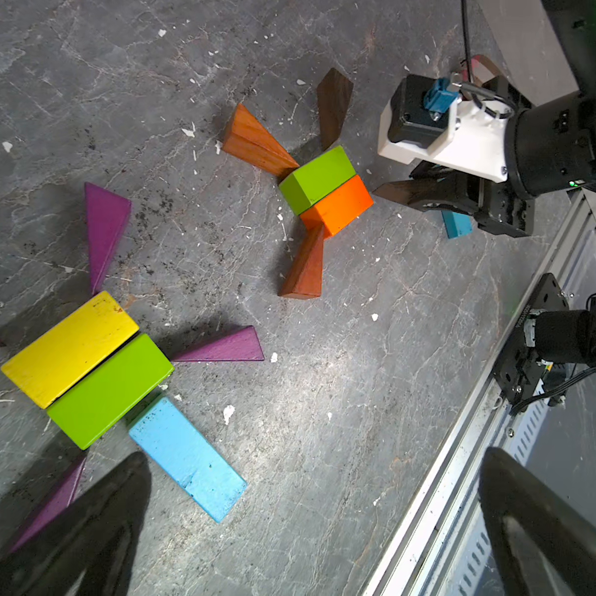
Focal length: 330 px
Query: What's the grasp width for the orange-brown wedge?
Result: 3.2 centimeters
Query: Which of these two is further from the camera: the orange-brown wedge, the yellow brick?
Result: the orange-brown wedge
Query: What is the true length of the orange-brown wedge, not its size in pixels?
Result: 6.2 centimeters
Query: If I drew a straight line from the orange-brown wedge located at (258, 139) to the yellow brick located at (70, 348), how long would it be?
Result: 18.0 centimeters
